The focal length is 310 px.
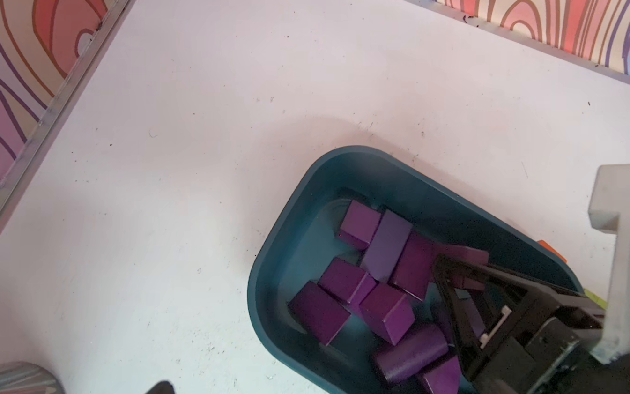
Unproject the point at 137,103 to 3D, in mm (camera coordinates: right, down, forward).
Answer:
(-170, -83, 320)

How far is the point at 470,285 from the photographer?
0.204m

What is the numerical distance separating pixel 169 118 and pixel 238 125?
65 millimetres

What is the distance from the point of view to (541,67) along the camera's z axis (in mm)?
390

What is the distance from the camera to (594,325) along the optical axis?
0.143 meters

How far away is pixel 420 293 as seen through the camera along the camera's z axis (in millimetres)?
258

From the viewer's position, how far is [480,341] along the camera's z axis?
17.4cm

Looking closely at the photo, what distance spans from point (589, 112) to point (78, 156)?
0.554 m

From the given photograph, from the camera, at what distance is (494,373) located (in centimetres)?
15.5

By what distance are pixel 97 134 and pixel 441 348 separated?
1.151ft

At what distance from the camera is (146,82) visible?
32.8 cm

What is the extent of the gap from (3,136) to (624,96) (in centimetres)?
69.5

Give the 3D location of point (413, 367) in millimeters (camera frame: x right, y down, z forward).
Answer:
(78, 125, 234)

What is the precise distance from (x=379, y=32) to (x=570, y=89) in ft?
0.804

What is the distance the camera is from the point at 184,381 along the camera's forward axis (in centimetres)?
24.5

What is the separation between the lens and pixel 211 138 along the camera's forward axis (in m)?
0.315

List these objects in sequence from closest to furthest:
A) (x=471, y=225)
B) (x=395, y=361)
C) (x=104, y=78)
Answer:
(x=395, y=361) < (x=471, y=225) < (x=104, y=78)

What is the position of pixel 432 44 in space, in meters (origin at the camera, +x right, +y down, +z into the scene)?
(0.141, -0.169, 0.383)

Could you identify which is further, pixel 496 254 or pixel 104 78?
pixel 104 78

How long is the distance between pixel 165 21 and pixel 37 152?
17.9 cm

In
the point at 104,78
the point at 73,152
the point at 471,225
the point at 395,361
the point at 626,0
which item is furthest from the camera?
the point at 626,0

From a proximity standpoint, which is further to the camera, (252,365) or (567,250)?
(567,250)
